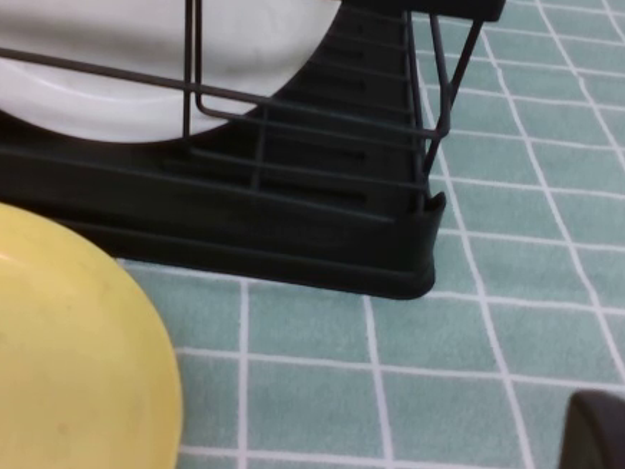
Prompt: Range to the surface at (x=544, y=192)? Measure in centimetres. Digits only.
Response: 44.2

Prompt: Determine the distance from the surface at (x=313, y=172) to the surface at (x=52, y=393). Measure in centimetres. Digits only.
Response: 15.3

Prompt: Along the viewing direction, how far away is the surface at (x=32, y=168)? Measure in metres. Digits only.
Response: 0.354

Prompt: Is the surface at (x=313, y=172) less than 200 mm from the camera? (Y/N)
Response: N

